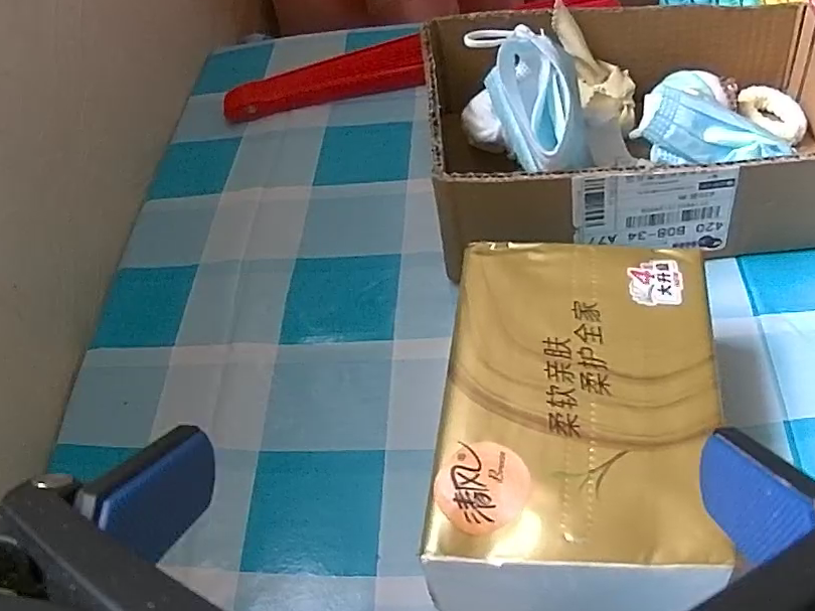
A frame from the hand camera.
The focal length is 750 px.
Q: In top-left-origin pixel coordinates, is the y of the light-blue face mask near <529, 87> minus the y of the gold tissue pack near <580, 391> positive or negative?
(A) negative (B) positive
A: (A) negative
Q: Right or left: which direction should I push the gold tissue pack near <580, 391> to widen its gap from the photo's centre line?
(A) right (B) left
A: (A) right
